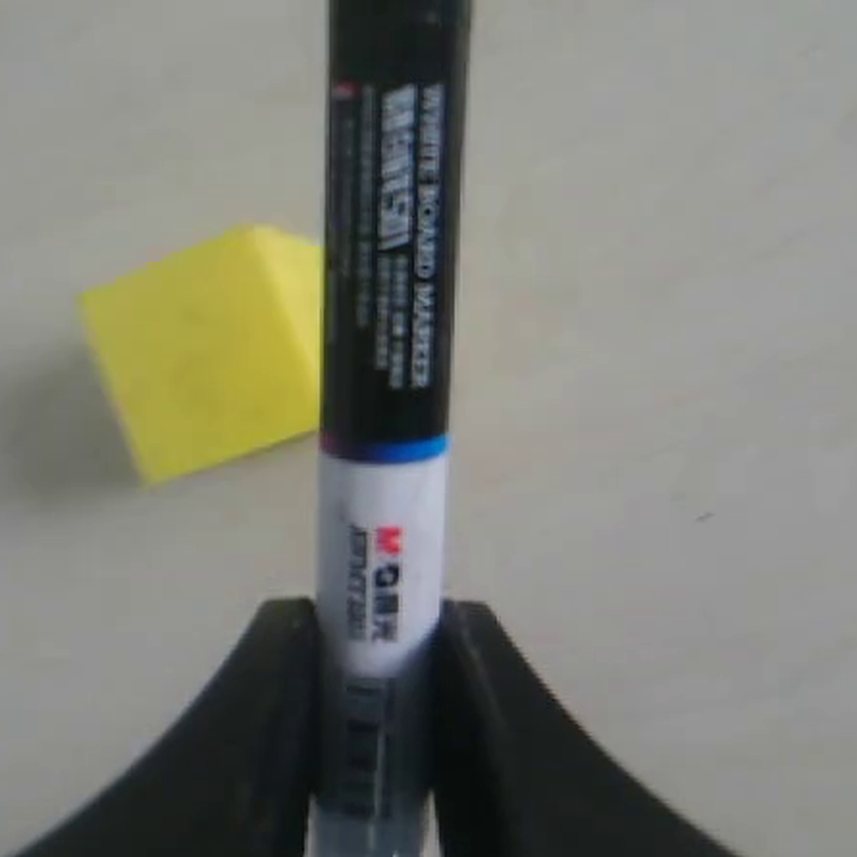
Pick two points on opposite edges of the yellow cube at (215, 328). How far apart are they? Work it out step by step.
Actual span ~ 5.9 cm
Edges: (188, 250), (258, 448)
Span in the image = sqrt((258 - 188)**2 + (448 - 250)**2) = 210 px
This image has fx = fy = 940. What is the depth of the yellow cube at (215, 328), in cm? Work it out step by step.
Depth = focal length * actual span / span in the image = 940 * 5.9 / 210 = 26.4 cm
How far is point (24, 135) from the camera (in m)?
0.336
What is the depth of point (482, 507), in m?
0.304
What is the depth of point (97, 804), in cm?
7.3
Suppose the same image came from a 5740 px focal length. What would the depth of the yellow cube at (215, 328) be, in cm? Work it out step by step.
Depth = focal length * actual span / span in the image = 5740 * 5.9 / 210 = 161.3 cm
